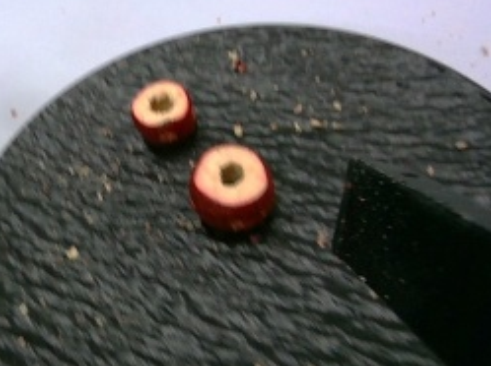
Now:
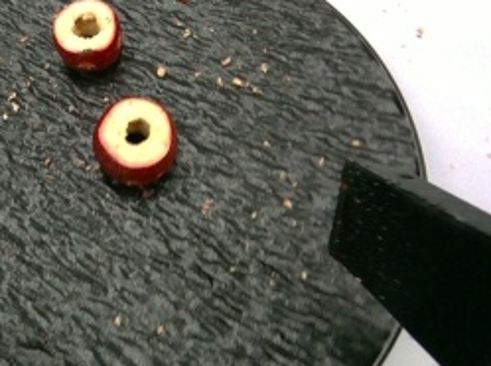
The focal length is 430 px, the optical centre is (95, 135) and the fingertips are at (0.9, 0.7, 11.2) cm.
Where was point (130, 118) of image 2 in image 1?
[221, 163]
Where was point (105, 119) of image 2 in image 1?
[197, 168]
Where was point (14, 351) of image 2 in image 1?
out of view
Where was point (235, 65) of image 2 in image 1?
[308, 110]
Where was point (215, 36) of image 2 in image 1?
[281, 91]
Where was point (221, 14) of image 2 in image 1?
[281, 73]
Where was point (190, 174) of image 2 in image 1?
[294, 212]
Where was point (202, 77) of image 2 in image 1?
[278, 127]
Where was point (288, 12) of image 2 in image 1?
[345, 56]
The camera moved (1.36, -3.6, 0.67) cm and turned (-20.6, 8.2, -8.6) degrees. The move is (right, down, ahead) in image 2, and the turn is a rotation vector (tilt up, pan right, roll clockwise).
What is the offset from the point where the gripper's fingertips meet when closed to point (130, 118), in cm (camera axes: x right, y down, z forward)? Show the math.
Same point in image 1: (221, 163)
Lens distortion: small
Corrected for the turn = (221, 163) rotated by (20.6, -8.2, 8.6) degrees = (165, 21)
Parallax in y = 21 - 118 = -97 px
Pixels from centre = 21 - 135 = -114 px
Depth = (focal length * move down - pixels from centre * move ahead) / parallax = (430 * (-3.6) - (-114) * 0.67) / (-97) = (-1548 - (-76.38)) / (-97) = -1471.62 / (-97) = 15.2 cm
Right of the camera = (x - centre x) * depth / focal length = (130 - 95) * 15.2 / 430 = 1.2 cm
Down from the camera = (y - centre y) * depth / focal length = (118 - 135) * 15.2 / 430 = -0.6 cm
Offset = (right, down, depth) - fingertips = (1.2, -0.6, 15.2) - (0.9, 0.7, 11.2) = (0.3, -1.3, 4.0) cm
Would closing now pinch that exact spot? no
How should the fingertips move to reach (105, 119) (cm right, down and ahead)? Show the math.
Same point in image 1: (197, 168)
Lens distortion: small
Corrected for the turn = (197, 168) rotated by (20.6, -8.2, 8.6) degrees = (141, 22)
Parallax in y = 22 - 119 = -97 px
Pixels from centre = 22 - 135 = -113 px
Depth = (focal length * move down - pixels from centre * move ahead) / parallax = (430 * (-3.6) - (-113) * 0.67) / (-97) = (-1548 - (-75.71)) / (-97) = -1472.29 / (-97) = 15.2 cm
Right of the camera = (x - centre x) * depth / focal length = (105 - 95) * 15.2 / 430 = 0.4 cm
Down from the camera = (y - centre y) * depth / focal length = (119 - 135) * 15.2 / 430 = -0.6 cm
Offset = (right, down, depth) - fingertips = (0.4, -0.6, 15.2) - (0.9, 0.7, 11.2) = (-0.5, -1.3, 4.0) cm
Would closing now pinch that exact spot? no
